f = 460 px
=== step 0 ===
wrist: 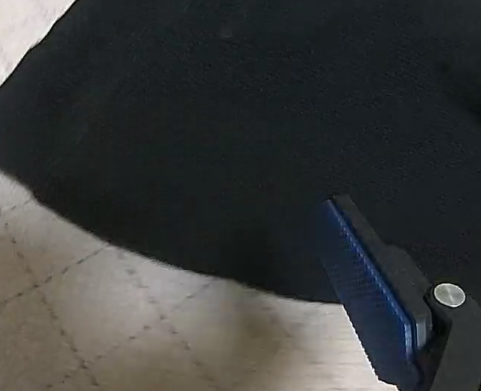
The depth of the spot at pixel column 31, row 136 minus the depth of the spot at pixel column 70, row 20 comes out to -2 inches.
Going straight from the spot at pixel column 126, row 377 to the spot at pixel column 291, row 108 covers 6 inches.
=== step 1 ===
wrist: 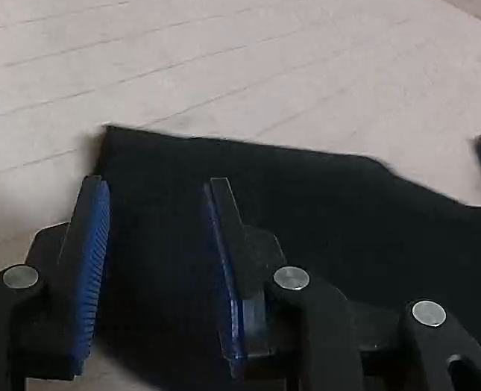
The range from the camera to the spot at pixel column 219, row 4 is 14 inches.
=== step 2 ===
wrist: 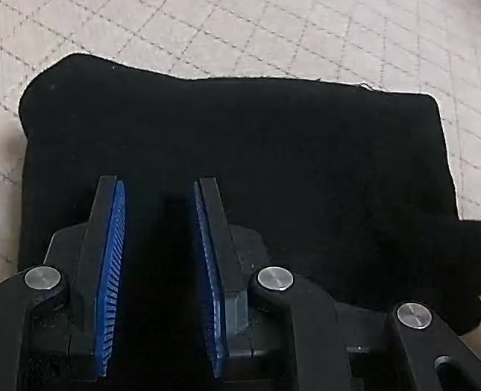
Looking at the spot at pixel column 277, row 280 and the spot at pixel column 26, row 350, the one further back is the spot at pixel column 277, row 280.
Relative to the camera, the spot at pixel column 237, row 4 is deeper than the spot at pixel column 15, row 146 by 5 inches.
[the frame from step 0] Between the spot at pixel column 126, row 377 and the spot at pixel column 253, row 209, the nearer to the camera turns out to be the spot at pixel column 126, row 377.
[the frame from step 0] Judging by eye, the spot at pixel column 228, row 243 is 7 inches from the camera.
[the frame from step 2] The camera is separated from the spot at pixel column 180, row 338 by 5 inches.
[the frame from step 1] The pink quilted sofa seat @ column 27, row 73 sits 10 inches from the camera.
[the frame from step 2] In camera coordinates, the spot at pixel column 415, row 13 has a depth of 16 inches.
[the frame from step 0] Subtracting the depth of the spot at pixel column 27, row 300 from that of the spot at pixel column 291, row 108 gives 3 inches.
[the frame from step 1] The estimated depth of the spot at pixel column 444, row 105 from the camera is 17 inches.
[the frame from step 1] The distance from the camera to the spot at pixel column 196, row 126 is 11 inches.
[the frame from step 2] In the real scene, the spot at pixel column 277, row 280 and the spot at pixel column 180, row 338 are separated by 2 inches, point to point.
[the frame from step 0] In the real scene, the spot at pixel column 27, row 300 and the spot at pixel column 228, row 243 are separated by 3 inches, point to point.
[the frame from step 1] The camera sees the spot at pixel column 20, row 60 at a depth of 10 inches.
